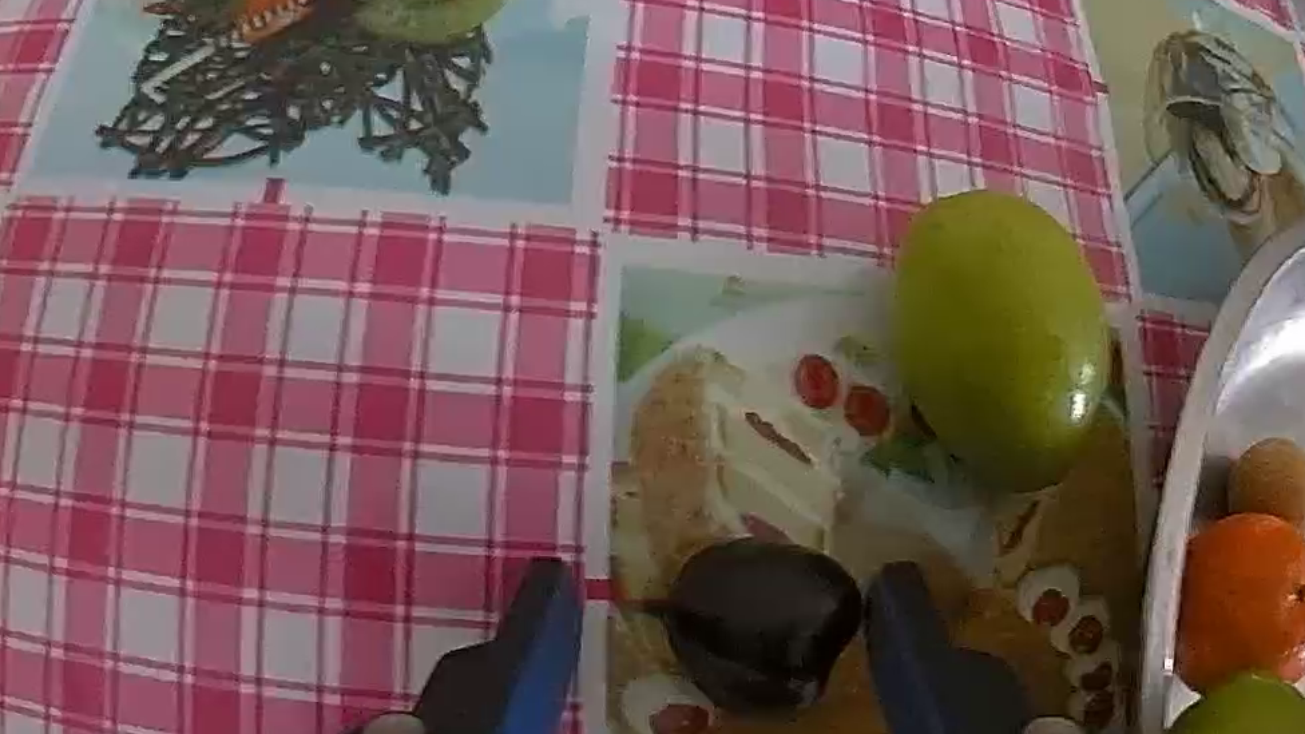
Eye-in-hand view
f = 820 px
**Checking: how far is the dark plum from my camera right now?**
I'd say 115 millimetres.

**the dark plum how wide**
28 millimetres, roughly.

**Length of the straight line joining the dark plum at pixel (768, 627) and the tabletop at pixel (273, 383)?**
~89 millimetres

